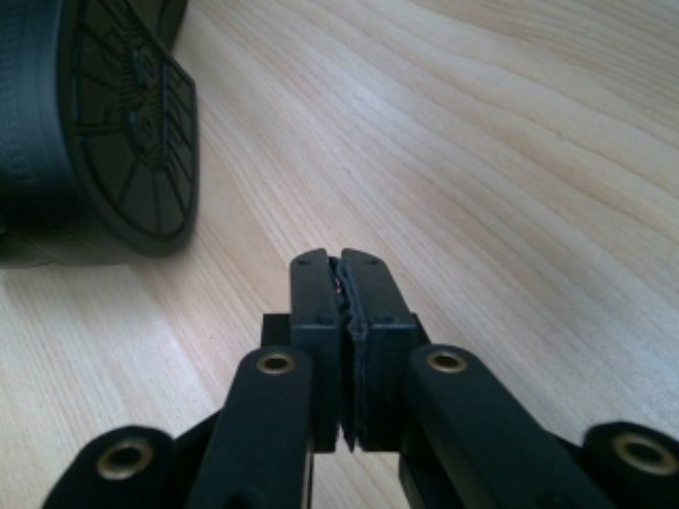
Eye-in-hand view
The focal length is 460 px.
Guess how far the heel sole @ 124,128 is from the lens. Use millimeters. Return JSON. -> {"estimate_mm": 132}
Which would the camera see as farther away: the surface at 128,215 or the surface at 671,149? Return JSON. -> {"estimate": "surface at 671,149"}
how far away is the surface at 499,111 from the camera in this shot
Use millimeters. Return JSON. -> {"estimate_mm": 171}
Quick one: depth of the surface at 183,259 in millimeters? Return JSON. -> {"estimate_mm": 168}
